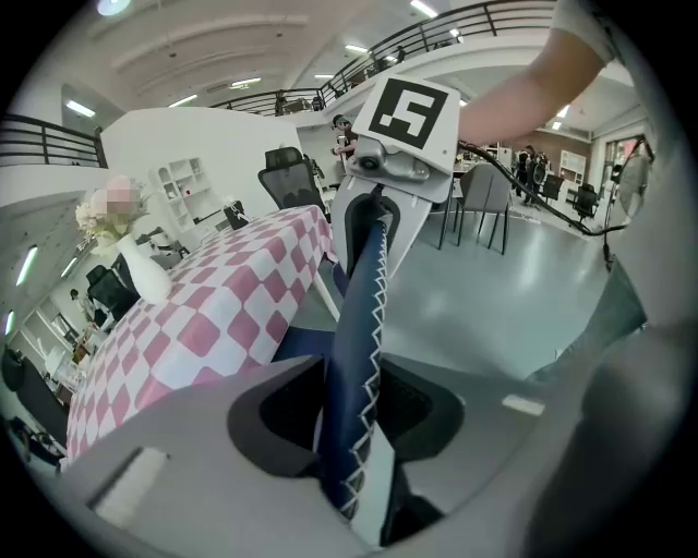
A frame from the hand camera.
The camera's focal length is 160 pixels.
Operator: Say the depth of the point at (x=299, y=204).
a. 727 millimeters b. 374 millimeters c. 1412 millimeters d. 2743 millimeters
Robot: c
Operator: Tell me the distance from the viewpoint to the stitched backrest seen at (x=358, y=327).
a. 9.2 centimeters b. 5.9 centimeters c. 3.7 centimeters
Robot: a
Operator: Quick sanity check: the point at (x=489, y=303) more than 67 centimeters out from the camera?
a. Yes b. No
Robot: a
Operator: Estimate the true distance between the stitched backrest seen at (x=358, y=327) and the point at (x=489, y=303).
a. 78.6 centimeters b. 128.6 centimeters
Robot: b
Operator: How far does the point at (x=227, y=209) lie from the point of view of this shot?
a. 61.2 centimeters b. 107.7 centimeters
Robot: a
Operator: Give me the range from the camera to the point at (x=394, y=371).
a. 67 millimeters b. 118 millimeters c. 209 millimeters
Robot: a
